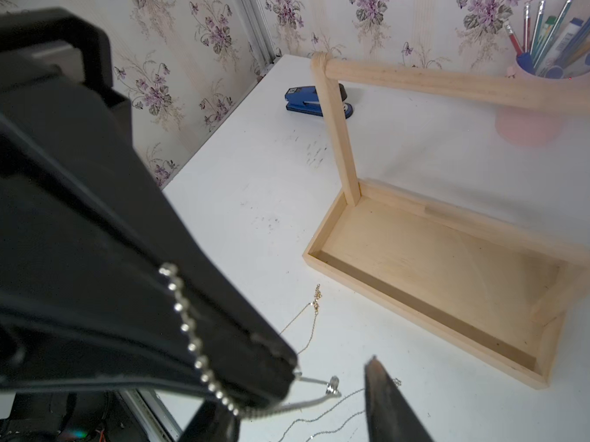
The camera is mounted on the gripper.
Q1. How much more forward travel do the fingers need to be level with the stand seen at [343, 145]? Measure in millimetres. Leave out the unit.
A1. 317

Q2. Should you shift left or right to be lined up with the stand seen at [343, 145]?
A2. right

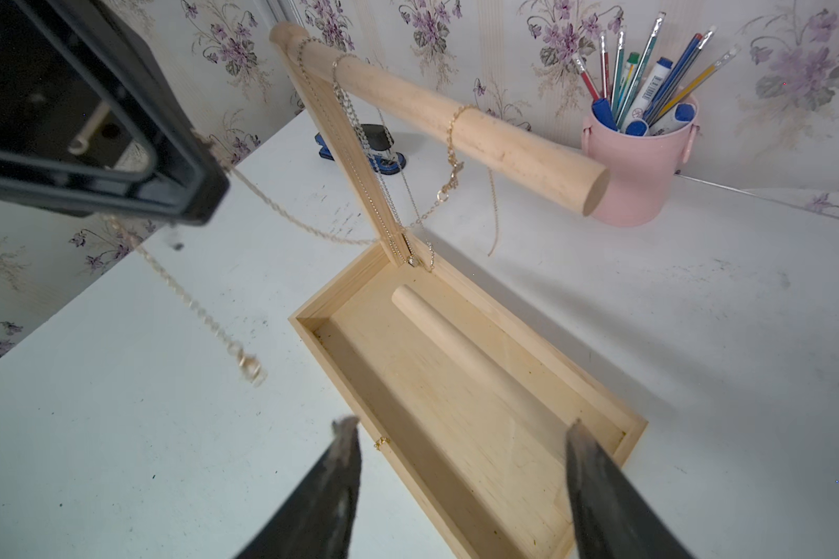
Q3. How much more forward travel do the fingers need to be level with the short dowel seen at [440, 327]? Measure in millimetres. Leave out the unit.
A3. 100

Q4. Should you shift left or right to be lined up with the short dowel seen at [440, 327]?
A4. left

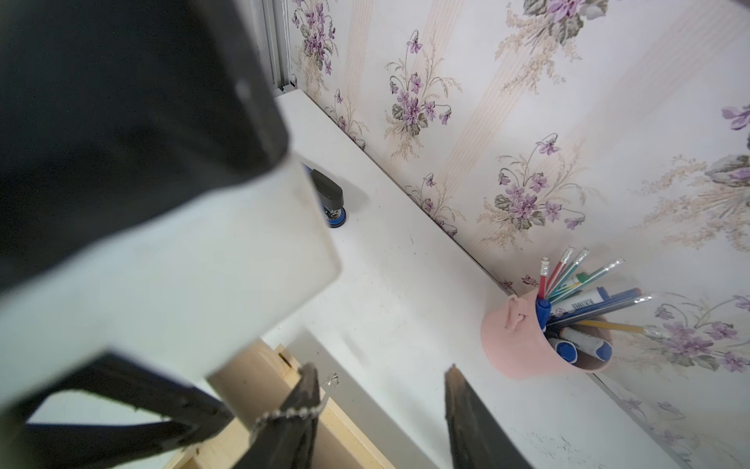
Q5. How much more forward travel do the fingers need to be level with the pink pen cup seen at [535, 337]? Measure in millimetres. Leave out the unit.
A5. 146

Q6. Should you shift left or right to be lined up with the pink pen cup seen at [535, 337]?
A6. right

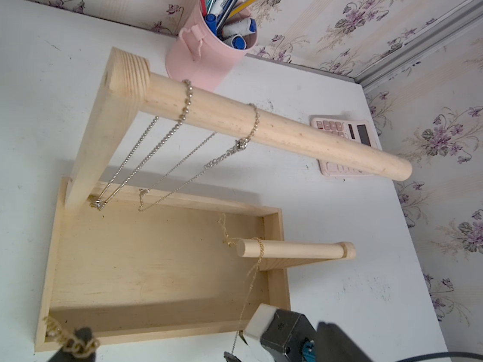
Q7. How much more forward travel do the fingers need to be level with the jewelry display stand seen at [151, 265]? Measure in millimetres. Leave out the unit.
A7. 204

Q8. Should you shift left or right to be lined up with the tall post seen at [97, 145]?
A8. left

